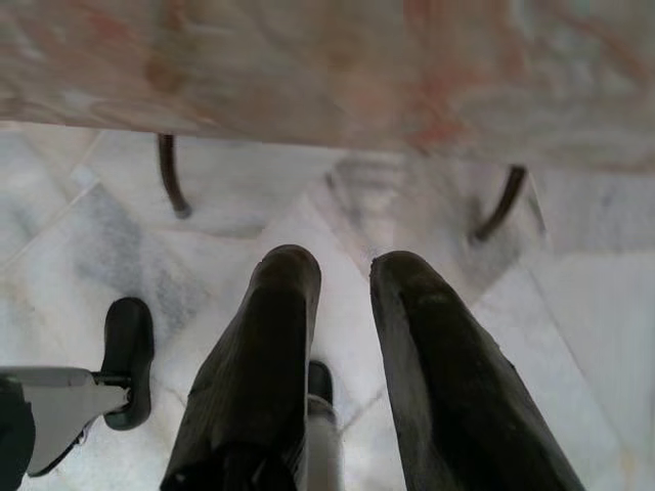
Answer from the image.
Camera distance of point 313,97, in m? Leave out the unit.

0.325

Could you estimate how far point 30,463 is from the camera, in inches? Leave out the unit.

15.3

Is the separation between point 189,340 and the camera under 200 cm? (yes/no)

Yes.

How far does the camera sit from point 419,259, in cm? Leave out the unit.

10.8

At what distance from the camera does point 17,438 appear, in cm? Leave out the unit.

36.6

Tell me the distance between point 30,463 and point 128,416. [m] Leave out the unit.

0.207

